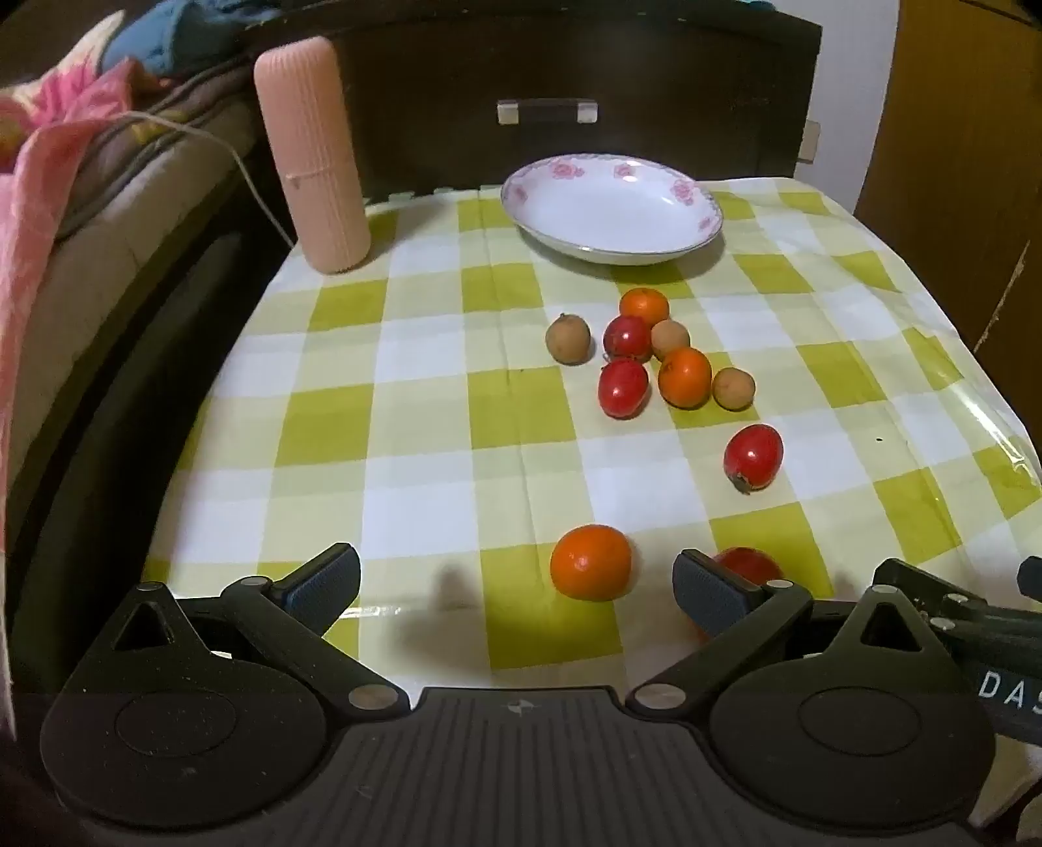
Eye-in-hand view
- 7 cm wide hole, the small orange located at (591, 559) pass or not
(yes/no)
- yes
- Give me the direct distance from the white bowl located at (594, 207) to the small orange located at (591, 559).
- Best guess: 33.6 cm.
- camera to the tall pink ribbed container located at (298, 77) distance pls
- Depth: 22.8 cm.
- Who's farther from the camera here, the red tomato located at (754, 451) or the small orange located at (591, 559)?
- The red tomato is the more distant one.
